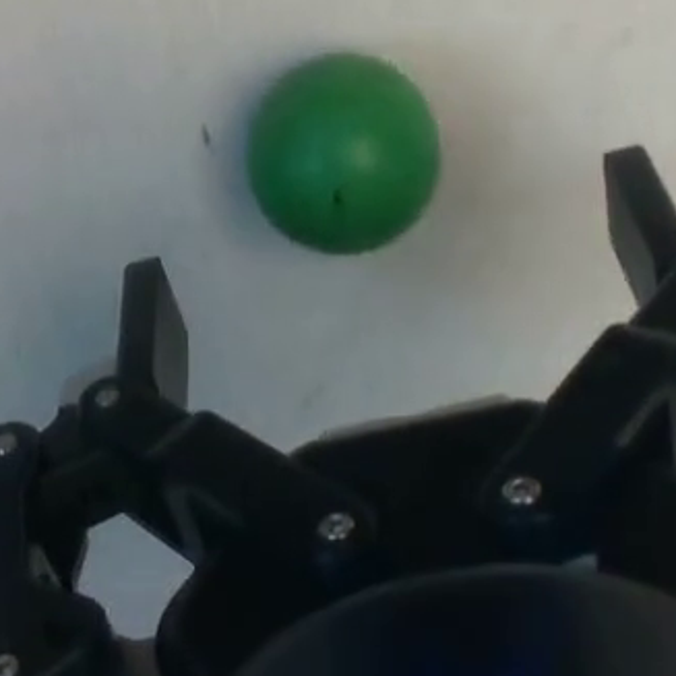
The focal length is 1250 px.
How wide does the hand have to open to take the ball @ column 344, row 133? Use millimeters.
42
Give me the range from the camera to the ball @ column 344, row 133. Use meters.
0.265
